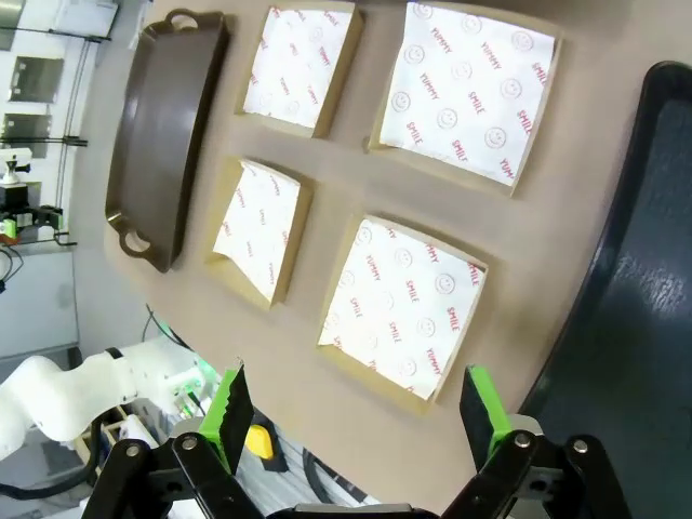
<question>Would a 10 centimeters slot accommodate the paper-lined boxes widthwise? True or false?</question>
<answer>False.</answer>
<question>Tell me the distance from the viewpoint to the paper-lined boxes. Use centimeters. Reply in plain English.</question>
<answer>The paper-lined boxes sits about 34.9 centimeters away.</answer>
